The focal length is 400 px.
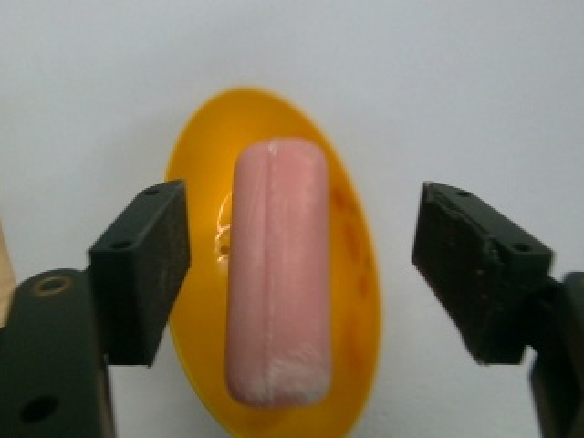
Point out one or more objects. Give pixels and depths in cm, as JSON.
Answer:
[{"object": "pink sausage", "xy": [278, 274], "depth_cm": 10.6}, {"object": "shallow orange dish", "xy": [356, 247], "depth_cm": 14.2}]

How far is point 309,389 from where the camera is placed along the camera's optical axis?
0.332ft

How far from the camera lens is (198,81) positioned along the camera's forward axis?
0.208 metres

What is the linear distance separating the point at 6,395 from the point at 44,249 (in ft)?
0.508

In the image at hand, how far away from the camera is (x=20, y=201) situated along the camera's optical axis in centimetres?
18.6

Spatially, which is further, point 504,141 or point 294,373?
point 504,141

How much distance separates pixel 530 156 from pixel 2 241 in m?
0.280

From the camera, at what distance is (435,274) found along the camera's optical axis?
10.0 centimetres

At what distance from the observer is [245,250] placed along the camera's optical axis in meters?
0.109

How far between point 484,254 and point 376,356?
0.061 m

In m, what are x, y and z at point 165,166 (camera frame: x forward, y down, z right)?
(0.195, -0.026, -0.063)

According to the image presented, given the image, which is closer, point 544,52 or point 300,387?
point 300,387

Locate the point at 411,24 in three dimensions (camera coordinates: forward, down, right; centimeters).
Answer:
(22.9, -11.2, 6.8)

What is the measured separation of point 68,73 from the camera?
8.02 inches

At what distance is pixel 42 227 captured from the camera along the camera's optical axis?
0.603 ft

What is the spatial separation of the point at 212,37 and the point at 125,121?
0.220ft

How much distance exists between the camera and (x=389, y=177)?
8.04 inches

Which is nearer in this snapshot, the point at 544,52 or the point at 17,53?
the point at 17,53
